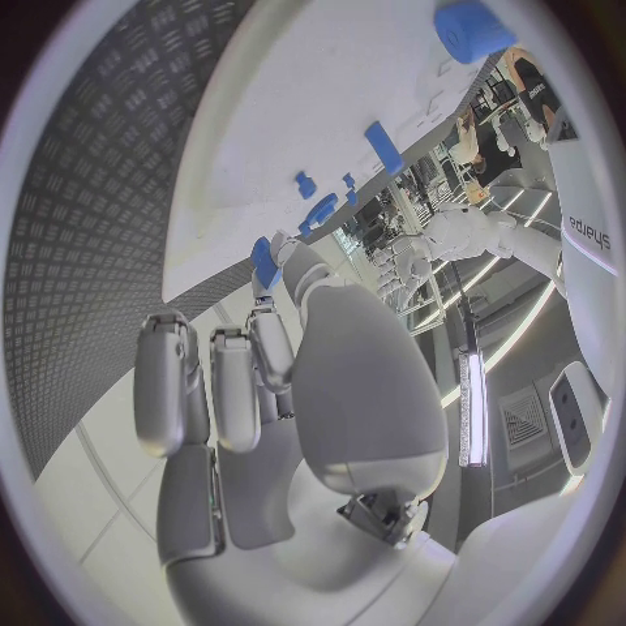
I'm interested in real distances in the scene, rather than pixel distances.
As the crow flies, the spot at 211,205 to the spot at 193,277 is 0.093 m.
The spot at 193,277 appears at a camera distance of 0.158 m.
Depth comparison of the spot at 168,210 and the spot at 187,281: the farther is the spot at 187,281.
Measured from the camera, the farther of the spot at 164,226 and the spot at 385,155 is the spot at 385,155.
